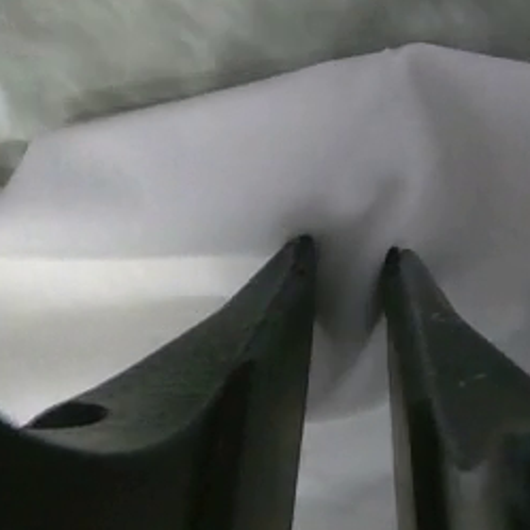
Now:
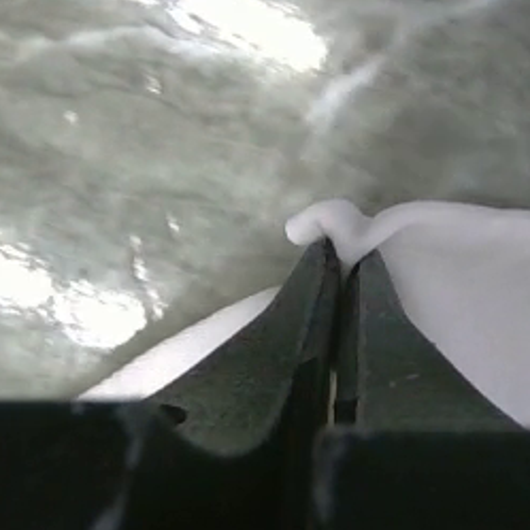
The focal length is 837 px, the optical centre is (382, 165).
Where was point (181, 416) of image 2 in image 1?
on the gripper
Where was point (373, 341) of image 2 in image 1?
on the gripper
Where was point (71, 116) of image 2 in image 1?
out of view
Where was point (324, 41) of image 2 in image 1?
out of view
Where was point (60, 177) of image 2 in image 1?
out of view
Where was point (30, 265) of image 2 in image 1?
out of view
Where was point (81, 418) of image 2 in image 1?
on the gripper
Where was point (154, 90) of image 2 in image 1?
out of view
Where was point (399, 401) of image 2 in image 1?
on the gripper
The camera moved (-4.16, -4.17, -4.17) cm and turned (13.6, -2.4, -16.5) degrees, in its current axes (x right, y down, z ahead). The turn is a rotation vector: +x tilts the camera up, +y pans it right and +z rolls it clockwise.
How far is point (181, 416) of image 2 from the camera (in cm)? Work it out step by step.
Same point in image 1: it moves with the camera, so can't triangulate
Depth ~ 7.6 cm
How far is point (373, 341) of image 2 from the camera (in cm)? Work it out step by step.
Same point in image 1: it moves with the camera, so can't triangulate
Depth ~ 9.8 cm
